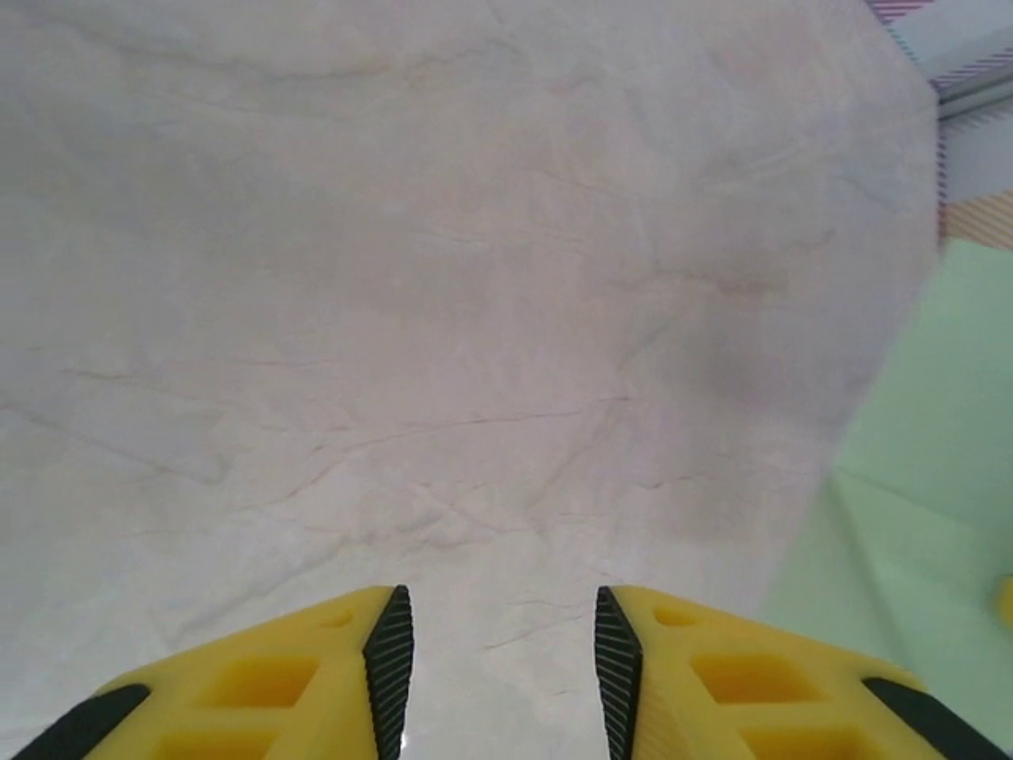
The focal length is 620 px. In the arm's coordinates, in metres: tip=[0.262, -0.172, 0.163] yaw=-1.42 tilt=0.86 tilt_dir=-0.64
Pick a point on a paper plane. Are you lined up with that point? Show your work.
Paper plane: pixel (928, 507)
Going straight down, the gripper lands at: (218, 527)
Gap right in the image ≈ 0.216 m
Gap up in the image ≈ 0.002 m
Image right, in the arm's axes = (cos(yaw), sin(yaw)) = (cos(-1.42), sin(-1.42)) = (0.150, -0.989)
Image up, in the arm's axes = (-sin(yaw), cos(yaw)) = (0.989, 0.150)
Move = gap right × image right + gap up × image up = 0.216 × (0.150, -0.989) + 0.002 × (0.989, 0.150) = (0.034, -0.213) m
Target = tip + move = (0.262, -0.172) + (0.034, -0.213) = (0.296, -0.385) m
Distance to move = √(0.034² + (-0.213)²) = 0.216 m
Lined up (within 0.02 m)? 0.216 ≥ 0.02, so no
